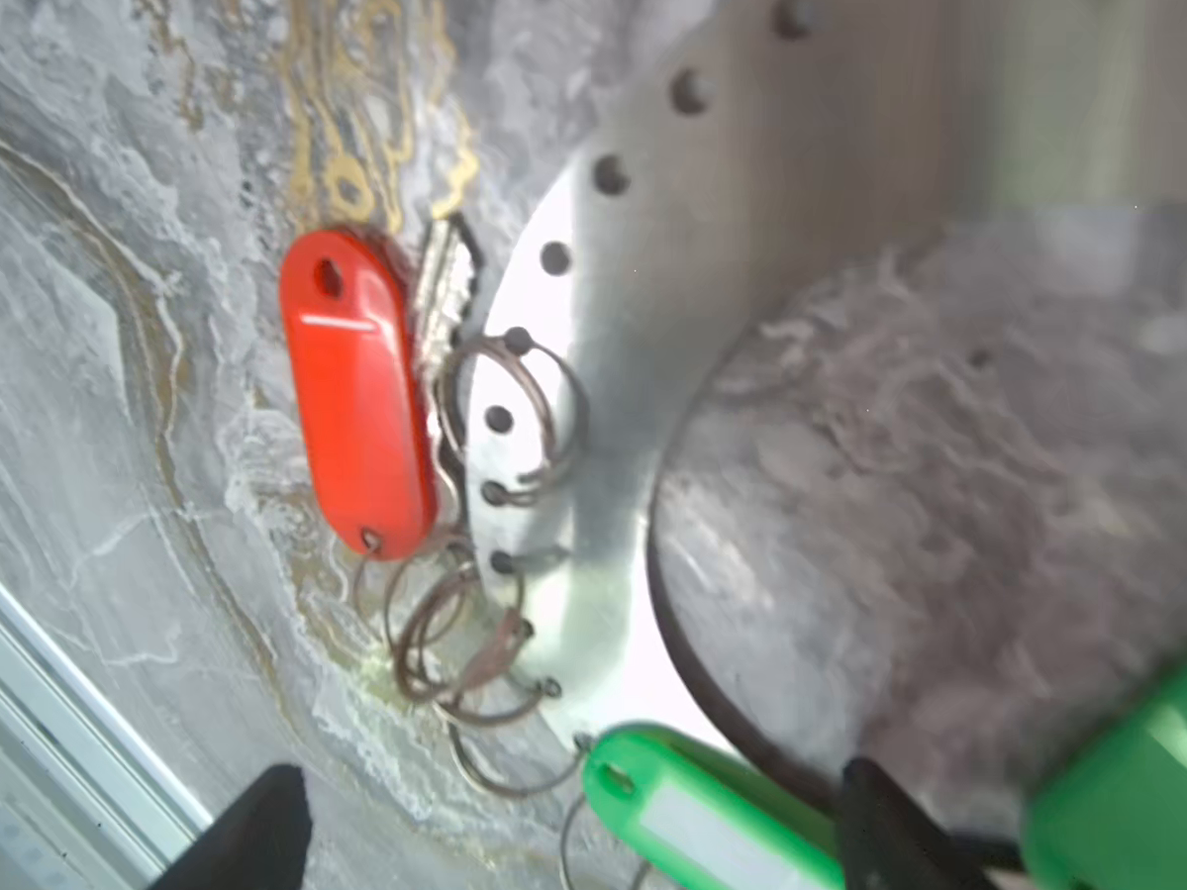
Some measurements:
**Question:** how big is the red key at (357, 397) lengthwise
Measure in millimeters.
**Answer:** 51mm

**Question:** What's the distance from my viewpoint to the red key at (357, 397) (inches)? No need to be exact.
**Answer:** 4in

